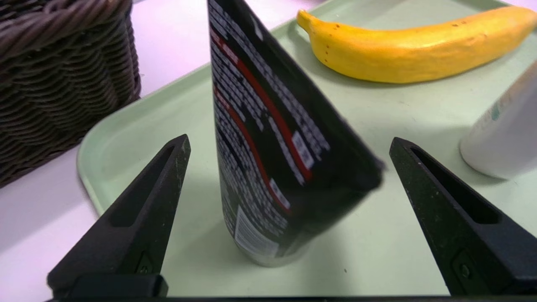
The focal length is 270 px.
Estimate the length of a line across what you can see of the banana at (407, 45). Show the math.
Actual size ≈ 16.8 cm
Opposite edges: (311, 47), (520, 43)
Apparent size = sqrt((520 - 311)^2 + (47 - 43)^2) = 209 px
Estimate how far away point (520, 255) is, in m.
0.065
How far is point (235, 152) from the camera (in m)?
0.090
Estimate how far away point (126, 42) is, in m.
0.165
